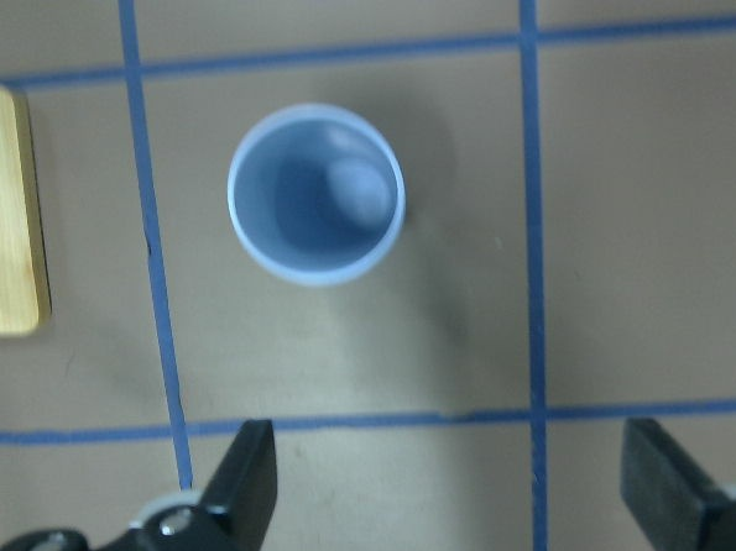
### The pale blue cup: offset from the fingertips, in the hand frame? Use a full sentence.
The hand-frame displacement from the fingertips to the pale blue cup is 0.072 metres left, 0.069 metres up and 0.210 metres forward.

